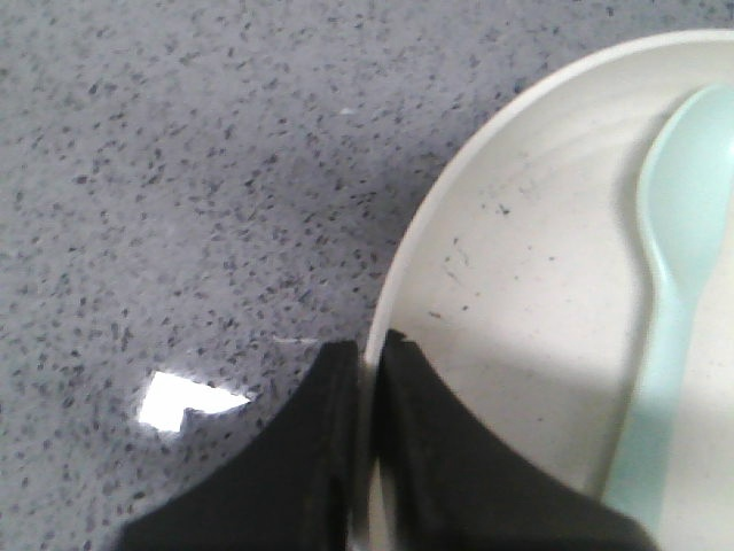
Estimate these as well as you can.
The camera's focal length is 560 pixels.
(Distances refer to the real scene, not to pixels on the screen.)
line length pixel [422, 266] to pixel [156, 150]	8.6 centimeters
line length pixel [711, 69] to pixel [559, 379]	9.0 centimeters
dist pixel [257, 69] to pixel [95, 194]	6.0 centimeters
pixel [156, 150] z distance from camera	16.6 centimeters
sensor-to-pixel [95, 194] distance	16.4 centimeters
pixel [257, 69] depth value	17.0 centimeters
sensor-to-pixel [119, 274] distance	16.1 centimeters
